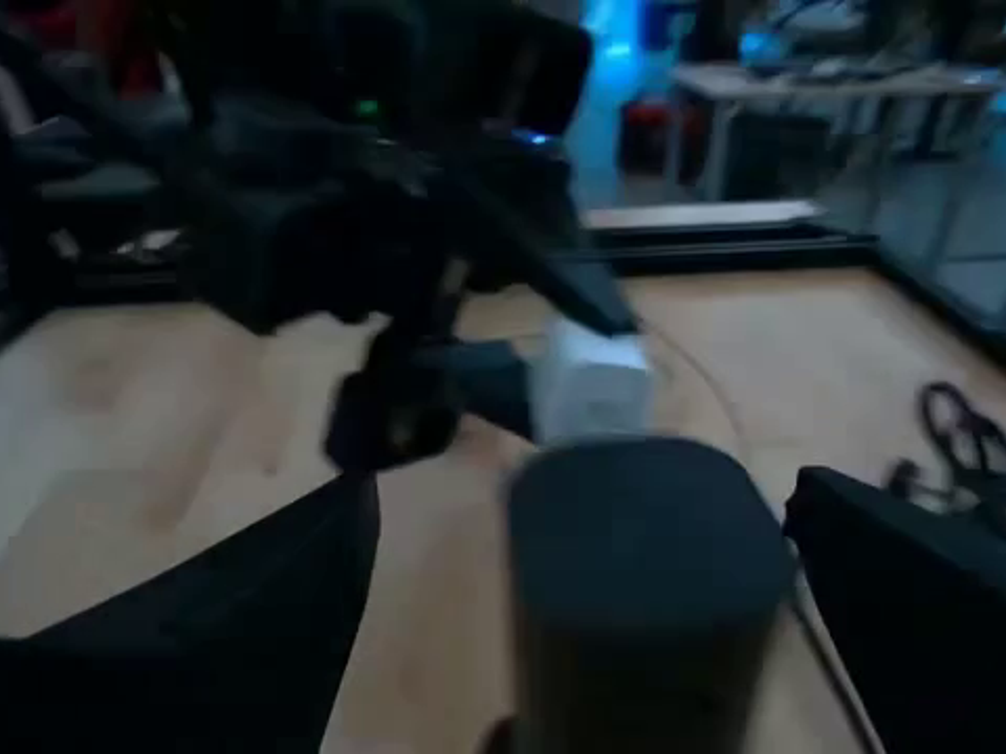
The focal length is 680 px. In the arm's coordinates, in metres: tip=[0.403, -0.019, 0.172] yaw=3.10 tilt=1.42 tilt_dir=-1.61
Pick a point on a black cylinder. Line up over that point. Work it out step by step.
Black cylinder: at (648, 547)
Spot straight below the gripper: (579, 598)
Error right in the picture ≈ 0.015 m
Error up in the picture ≈ 0.012 m
Picture right, in the arm's axes = (cos(yaw), sin(yaw)) = (cos(3.10), sin(3.10)) = (-0.999, 0.042)
Picture up, in the arm's axes = (-sin(yaw), cos(yaw)) = (-0.042, -0.999)
Move = error right × picture right + error up × picture up = 0.015 × (-0.999, 0.042) + 0.012 × (-0.042, -0.999) = (-0.015, -0.011) m
Goal = tip + move = (0.403, -0.019) + (-0.015, -0.011) = (0.388, -0.030) m
Distance to move = √((-0.015)² + (-0.011)²) = 0.019 m
Lined up already (within 0.02 m)? 0.019 < 0.02, so yes
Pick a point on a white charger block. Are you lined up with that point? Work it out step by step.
White charger block: at (592, 388)
Spot straight below the gripper: (579, 598)
Error right in the picture ≈ 0.010 m
Error up in the picture ≈ 0.082 m
Picture right, in the arm's axes = (cos(yaw), sin(yaw)) = (cos(3.10), sin(3.10)) = (-0.999, 0.042)
Picture up, in the arm's axes = (-sin(yaw), cos(yaw)) = (-0.042, -0.999)
Move = error right × picture right + error up × picture up = 0.010 × (-0.999, 0.042) + 0.082 × (-0.042, -0.999) = (-0.013, -0.081) m
Goal = tip + move = (0.403, -0.019) + (-0.013, -0.081) = (0.390, -0.100) m
Distance to move = √((-0.013)² + (-0.081)²) = 0.082 m
Lined up (within 0.02 m)? 0.082 ≥ 0.02, so no
